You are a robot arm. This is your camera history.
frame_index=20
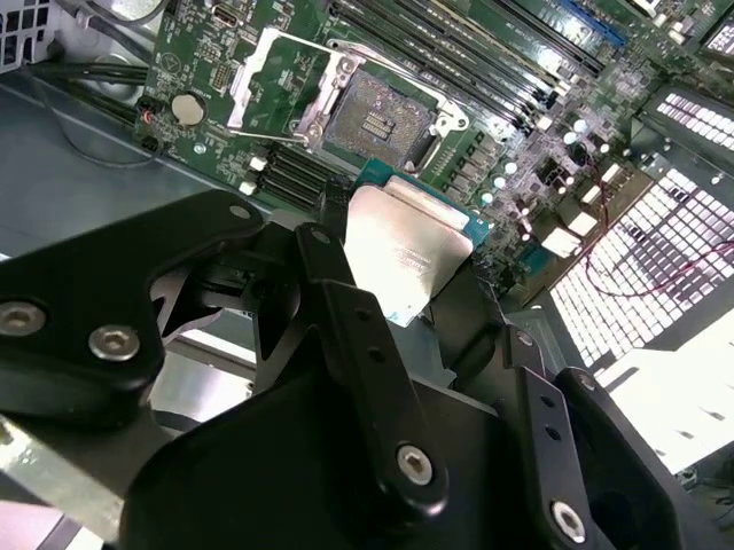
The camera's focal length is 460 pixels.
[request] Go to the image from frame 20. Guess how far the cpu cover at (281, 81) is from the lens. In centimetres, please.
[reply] 28.6 centimetres
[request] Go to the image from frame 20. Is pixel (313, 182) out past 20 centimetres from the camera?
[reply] yes
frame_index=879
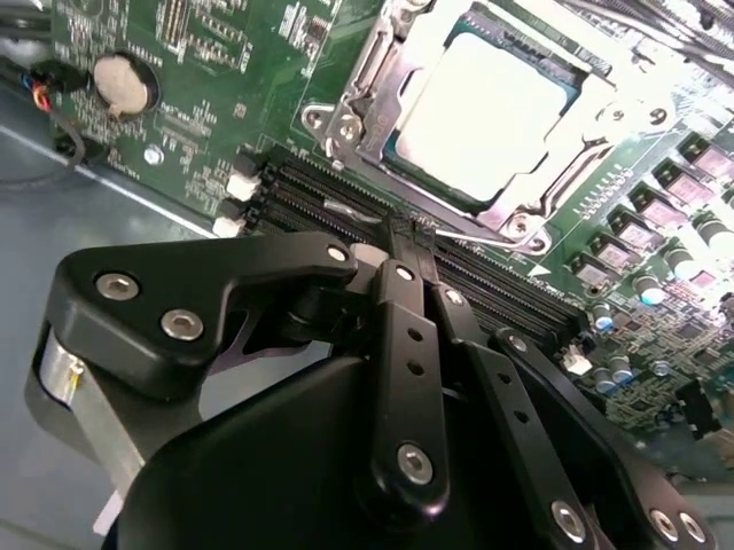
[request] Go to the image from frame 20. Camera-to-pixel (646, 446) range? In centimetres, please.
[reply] 9.5 centimetres
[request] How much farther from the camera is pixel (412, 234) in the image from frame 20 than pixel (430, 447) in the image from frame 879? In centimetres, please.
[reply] 7.8 centimetres
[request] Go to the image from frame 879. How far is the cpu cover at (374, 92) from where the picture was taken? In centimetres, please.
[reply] 14.4 centimetres
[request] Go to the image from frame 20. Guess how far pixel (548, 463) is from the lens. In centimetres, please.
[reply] 7.5 centimetres
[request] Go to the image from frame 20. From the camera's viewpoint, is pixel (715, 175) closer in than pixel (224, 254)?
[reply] no
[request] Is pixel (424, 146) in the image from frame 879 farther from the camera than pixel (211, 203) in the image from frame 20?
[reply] yes
